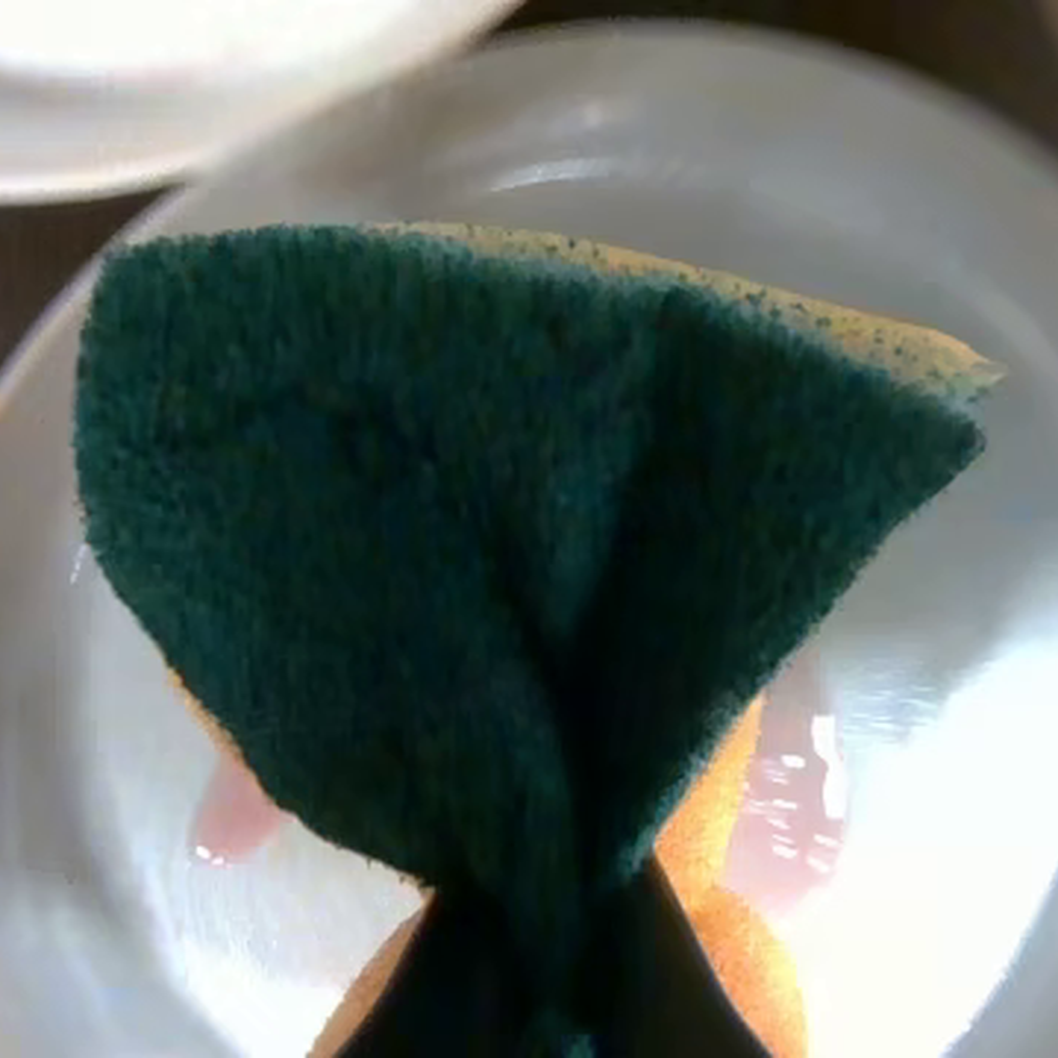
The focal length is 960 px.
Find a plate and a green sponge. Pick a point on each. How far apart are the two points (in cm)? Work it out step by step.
Plate: pixel (1027, 780), depth: about 15.4 cm
Green sponge: pixel (498, 486), depth: about 7.3 cm
Gap in the image plane: about 9.2 cm
Depth gap = 15.4 - 7.3 = 8.1 cm
Straight-line distance = sqrt(gap in the image plane^2 + depth gap^2) = sqrt(9.2^2 + 8.1^2) = 12.3 cm
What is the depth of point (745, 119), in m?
0.136
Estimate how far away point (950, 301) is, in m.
0.144
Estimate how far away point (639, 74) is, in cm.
13.2
